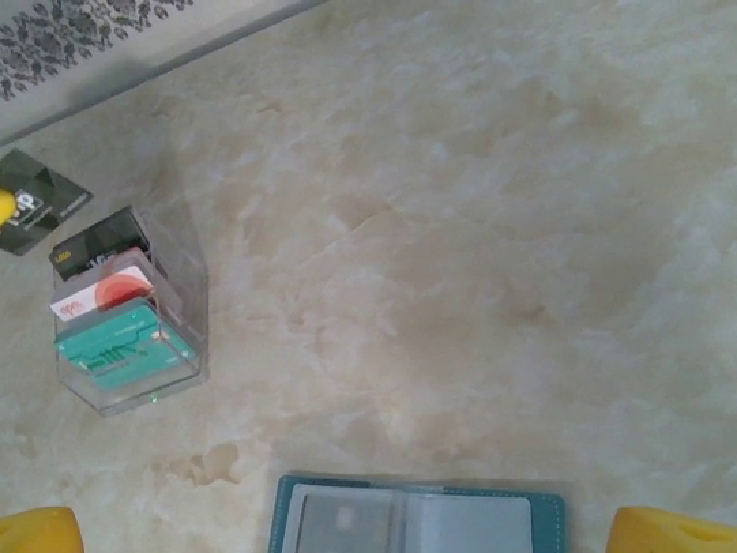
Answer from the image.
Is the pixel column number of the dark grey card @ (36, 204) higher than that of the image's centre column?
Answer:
No.
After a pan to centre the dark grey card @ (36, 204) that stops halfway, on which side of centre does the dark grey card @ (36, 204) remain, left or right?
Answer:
Left.
